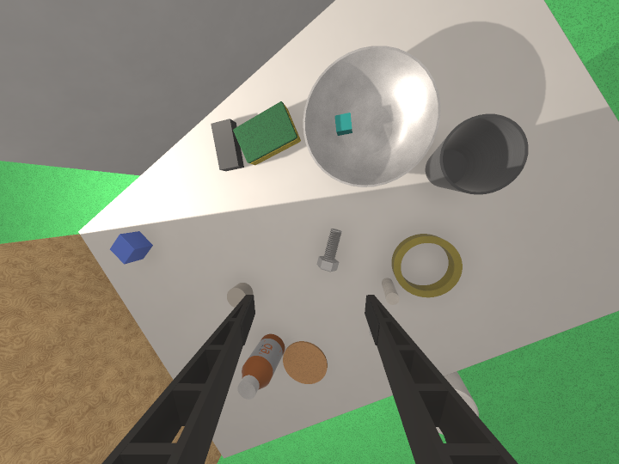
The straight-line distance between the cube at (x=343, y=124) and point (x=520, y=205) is 29 centimeters.
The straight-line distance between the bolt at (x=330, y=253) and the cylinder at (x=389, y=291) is 11 centimeters.
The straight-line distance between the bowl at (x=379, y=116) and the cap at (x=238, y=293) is 38 centimeters.
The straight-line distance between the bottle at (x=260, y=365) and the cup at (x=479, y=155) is 45 centimeters.
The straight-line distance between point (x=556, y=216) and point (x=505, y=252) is 8 centimeters.
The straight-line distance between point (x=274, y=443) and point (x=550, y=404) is 157 centimeters.
